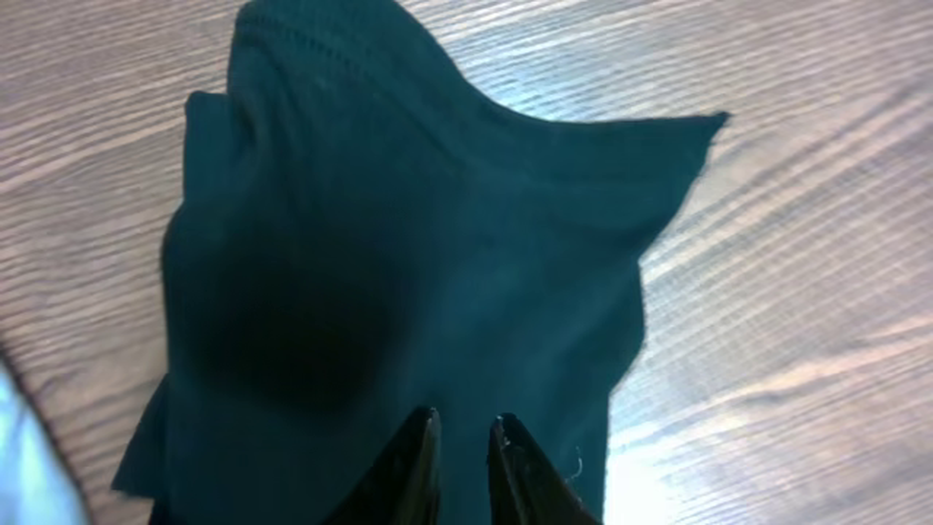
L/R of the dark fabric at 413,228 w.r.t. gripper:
left
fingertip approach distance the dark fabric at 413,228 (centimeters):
13.3
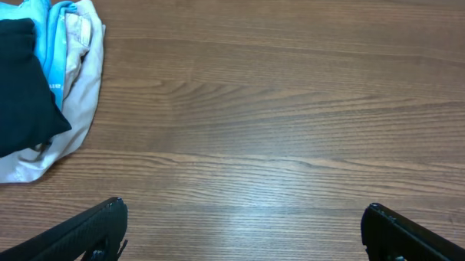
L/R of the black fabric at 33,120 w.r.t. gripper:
left
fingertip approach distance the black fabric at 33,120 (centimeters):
15.7
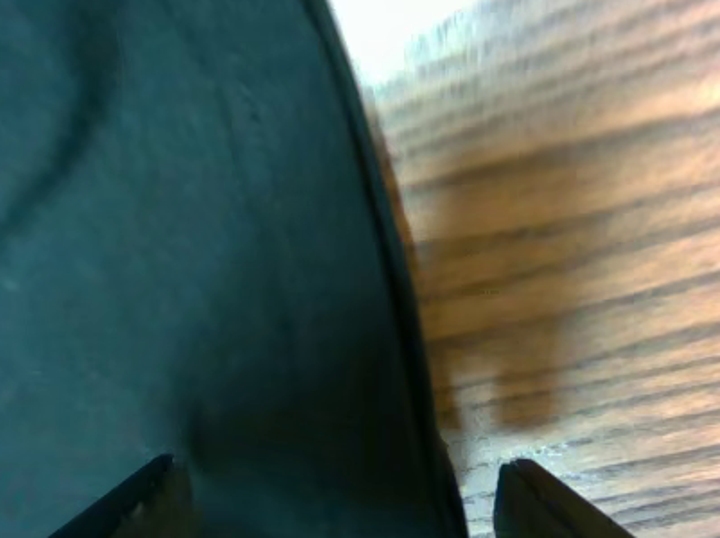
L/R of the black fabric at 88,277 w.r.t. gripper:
left
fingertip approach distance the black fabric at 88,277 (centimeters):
2.7
